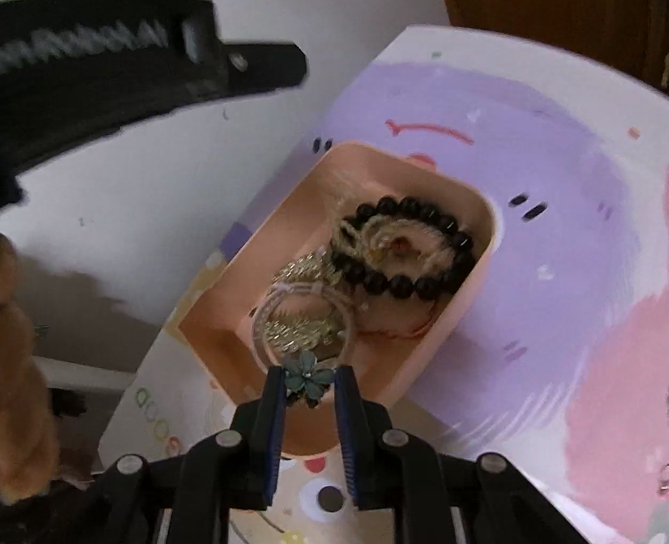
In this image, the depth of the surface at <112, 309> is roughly 622 mm.
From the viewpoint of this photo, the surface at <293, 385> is 126 mm away.
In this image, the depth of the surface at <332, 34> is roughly 724 mm.
